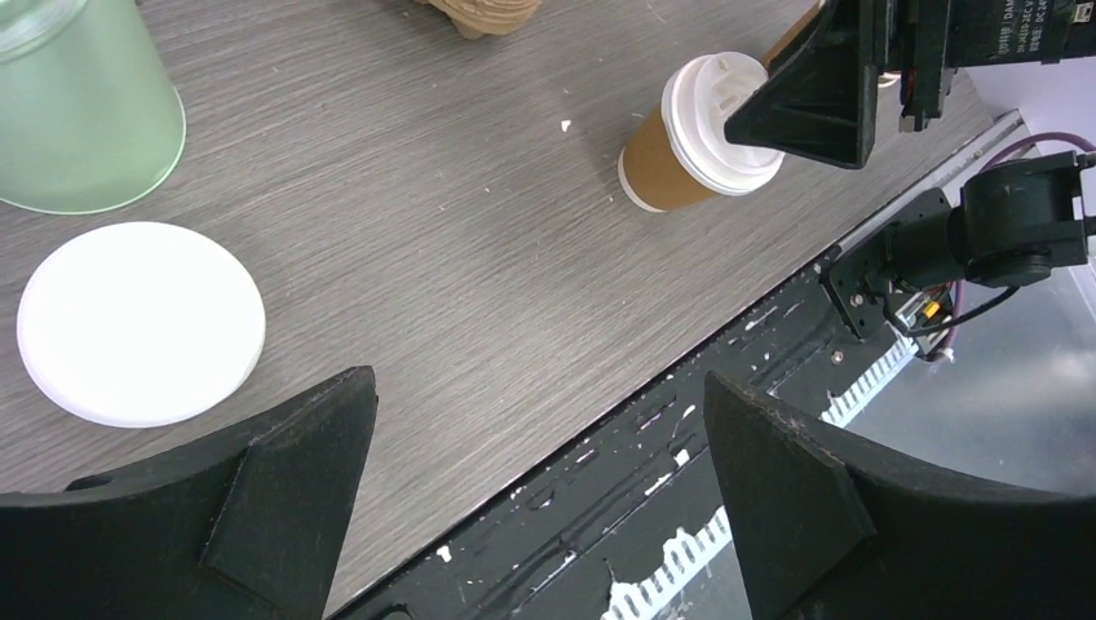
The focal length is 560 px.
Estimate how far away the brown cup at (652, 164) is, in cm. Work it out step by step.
Physical size ≈ 5.9 cm
Edges: (634, 136), (680, 207)
Apparent size = √((680 − 634)² + (207 − 136)²) = 85 px
Distance from the camera = focal length × physical size ÷ apparent size = 560 × 5.9 ÷ 85 = 38.9 cm
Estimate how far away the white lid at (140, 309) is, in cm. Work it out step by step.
Physical size ≈ 9.1 cm
Edges: (140, 222), (140, 426)
Apparent size = 426 − 222 = 204 px
Distance from the camera = focal length × physical size ÷ apparent size = 560 × 9.1 ÷ 204 = 25.0 cm
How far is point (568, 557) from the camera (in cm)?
35.8
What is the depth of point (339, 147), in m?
0.344
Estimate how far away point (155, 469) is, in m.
0.080
